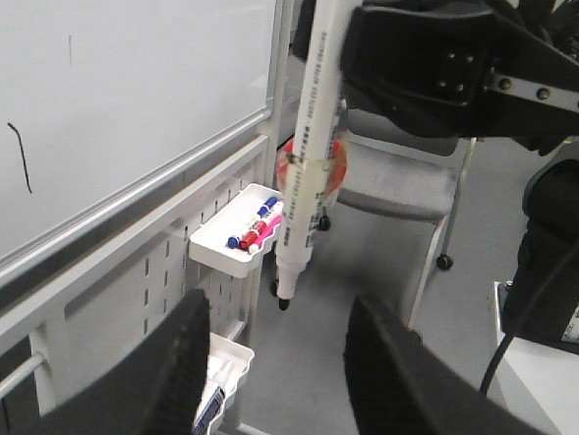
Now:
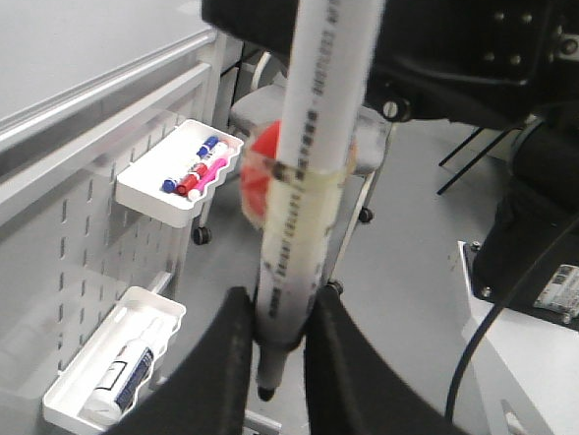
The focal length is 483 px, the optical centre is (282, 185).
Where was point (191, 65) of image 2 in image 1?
[252, 137]
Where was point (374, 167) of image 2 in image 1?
[443, 213]
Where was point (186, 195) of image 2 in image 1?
[247, 249]
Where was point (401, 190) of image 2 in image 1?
[482, 235]
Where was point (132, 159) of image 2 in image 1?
[202, 222]
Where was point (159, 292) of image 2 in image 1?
[234, 339]
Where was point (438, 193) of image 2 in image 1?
hidden
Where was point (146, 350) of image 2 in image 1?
[219, 389]
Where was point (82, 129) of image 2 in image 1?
[159, 201]
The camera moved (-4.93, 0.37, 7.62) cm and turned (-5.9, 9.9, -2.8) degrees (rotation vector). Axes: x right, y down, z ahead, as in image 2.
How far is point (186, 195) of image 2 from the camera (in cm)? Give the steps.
Same point in image 1: (247, 249)
Lens distortion: small
Corrected for the turn = (247, 249) rotated by (5.9, -9.9, 2.8) degrees = (160, 196)
Disparity in x = 160 − 186 = -26 px
Pixels from centre = 160 − 282 = -122 px
Depth = (focal length × move right − pixels from centre × move ahead) ÷ disparity = (483 × (-4.93) − (-122) × 7.62) ÷ (-26) = (-2381.19 − (-929.64)) ÷ (-26) = -1451.55 ÷ (-26) = 55.8 cm
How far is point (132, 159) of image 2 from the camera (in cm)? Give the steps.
Same point in image 1: (202, 222)
Lens distortion: small
Corrected for the turn = (202, 222) rotated by (5.9, -9.9, 2.8) degrees = (112, 166)
Disparity in x = 112 − 132 = -20 px
Pixels from centre = 112 − 282 = -170 px
Depth = (focal length × move right − pixels from centre × move ahead) ÷ disparity = (483 × (-4.93) − (-170) × 7.62) ÷ (-20) = (-2381.19 − (-1295.4)) ÷ (-20) = -1085.79 ÷ (-20) = 54.3 cm
